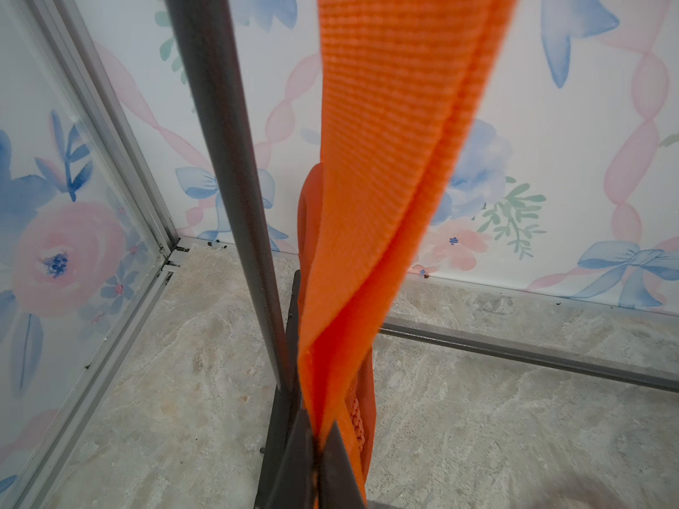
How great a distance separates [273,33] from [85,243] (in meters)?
0.306

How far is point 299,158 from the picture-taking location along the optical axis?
0.344 meters

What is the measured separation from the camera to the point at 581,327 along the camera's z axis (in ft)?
1.371

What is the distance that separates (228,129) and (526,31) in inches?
11.25

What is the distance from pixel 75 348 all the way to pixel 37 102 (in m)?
0.257

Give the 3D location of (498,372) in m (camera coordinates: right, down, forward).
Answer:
(0.191, 0.135, 0.363)

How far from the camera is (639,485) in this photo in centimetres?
30.9

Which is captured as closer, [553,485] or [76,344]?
[553,485]

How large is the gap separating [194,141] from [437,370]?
0.394 meters

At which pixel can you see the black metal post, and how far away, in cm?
(237, 176), 9.4 cm

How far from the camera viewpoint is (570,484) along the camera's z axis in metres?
0.301

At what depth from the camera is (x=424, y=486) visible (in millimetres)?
283

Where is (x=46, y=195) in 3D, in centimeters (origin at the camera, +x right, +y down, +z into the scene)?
(-30.4, -5.8, 27.1)

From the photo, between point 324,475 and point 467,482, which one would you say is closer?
point 324,475

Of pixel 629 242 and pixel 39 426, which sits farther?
pixel 629 242

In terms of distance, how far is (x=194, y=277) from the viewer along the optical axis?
1.292ft

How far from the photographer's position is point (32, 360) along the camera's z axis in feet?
0.911

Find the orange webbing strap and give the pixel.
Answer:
[377,176]

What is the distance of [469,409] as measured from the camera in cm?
33.2
